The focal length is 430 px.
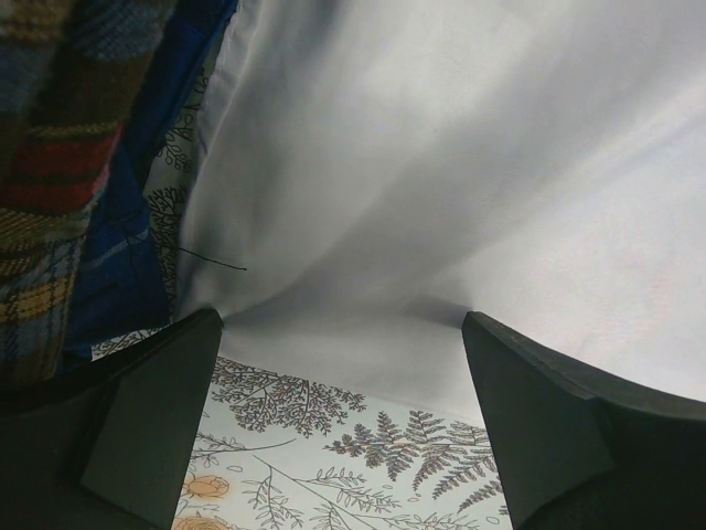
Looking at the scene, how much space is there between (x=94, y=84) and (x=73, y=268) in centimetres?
5.2

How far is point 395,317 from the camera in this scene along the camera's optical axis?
0.502ft

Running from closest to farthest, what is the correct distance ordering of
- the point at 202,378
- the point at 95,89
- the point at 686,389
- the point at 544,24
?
the point at 95,89 → the point at 544,24 → the point at 202,378 → the point at 686,389

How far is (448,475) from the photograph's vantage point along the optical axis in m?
0.20

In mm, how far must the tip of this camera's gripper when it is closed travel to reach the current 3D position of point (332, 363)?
22

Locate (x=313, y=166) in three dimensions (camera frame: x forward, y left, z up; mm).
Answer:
(125, 9, 30)

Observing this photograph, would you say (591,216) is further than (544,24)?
Yes

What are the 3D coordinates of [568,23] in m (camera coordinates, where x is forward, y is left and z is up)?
(0.108, -0.057, 0.062)

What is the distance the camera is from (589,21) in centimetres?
10.8

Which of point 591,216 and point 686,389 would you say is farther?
point 686,389

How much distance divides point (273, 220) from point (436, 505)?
0.544ft

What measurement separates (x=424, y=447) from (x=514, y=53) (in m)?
0.15

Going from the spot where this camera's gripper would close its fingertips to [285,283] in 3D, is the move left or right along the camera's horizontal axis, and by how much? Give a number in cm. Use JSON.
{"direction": "left", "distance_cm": 1.8}

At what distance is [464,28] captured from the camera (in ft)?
0.35

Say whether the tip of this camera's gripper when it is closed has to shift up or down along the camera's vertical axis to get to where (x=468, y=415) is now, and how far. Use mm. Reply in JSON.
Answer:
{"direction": "down", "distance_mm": 42}

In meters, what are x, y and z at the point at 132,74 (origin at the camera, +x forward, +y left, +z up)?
(0.056, 0.027, 0.025)

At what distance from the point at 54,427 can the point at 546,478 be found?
0.09 m

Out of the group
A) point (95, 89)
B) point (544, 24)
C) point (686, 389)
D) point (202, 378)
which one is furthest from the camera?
point (686, 389)

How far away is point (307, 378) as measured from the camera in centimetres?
16.7

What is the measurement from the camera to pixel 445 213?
5.28 inches

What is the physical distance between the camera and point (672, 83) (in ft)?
0.37

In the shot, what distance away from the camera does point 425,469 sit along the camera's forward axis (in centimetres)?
19.6

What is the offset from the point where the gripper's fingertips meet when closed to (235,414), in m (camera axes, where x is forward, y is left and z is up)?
(0.028, 0.043, -0.042)

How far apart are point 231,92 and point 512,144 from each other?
3.13 inches

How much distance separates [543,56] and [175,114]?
95mm

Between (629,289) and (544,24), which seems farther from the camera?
(629,289)

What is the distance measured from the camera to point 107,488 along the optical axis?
8.1 cm
